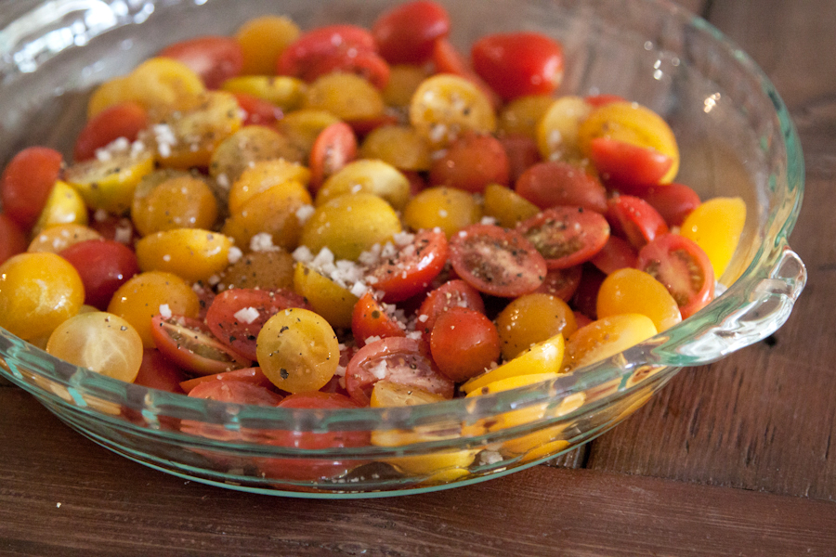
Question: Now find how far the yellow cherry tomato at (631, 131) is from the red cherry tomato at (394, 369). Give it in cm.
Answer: 12.9 centimeters

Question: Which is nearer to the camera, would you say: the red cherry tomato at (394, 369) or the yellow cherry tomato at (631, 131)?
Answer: the red cherry tomato

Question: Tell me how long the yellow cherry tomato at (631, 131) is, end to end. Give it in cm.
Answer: 3.2 centimeters

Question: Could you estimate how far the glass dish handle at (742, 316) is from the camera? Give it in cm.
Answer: 27.9 centimeters

